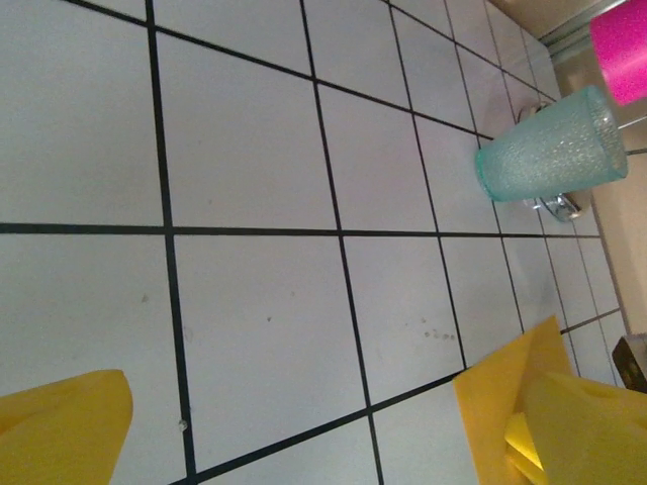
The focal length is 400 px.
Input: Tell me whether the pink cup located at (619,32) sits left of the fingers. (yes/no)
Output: no
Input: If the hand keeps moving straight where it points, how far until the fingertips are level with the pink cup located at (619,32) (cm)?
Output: 31.2 centimeters
